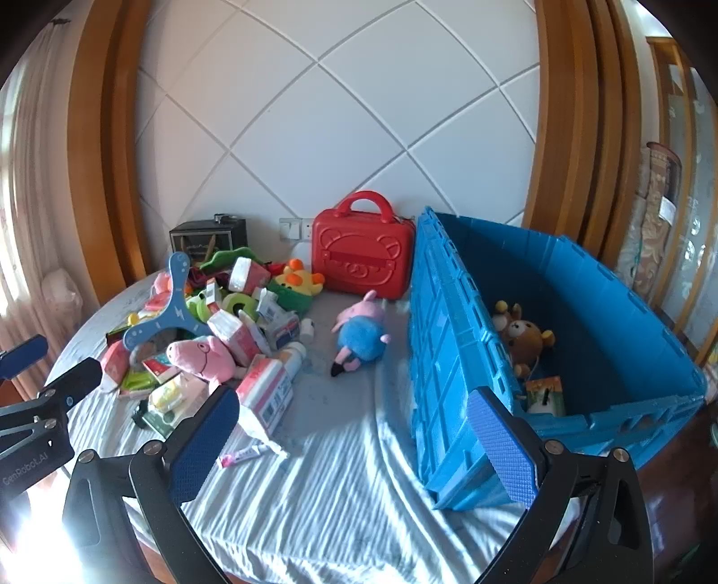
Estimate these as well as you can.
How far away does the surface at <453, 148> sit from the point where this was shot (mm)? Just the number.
736
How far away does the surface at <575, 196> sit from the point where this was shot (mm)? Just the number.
625
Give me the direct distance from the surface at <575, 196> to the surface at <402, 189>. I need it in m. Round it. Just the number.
0.59
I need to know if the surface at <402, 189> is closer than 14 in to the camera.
no
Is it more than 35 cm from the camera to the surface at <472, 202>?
yes
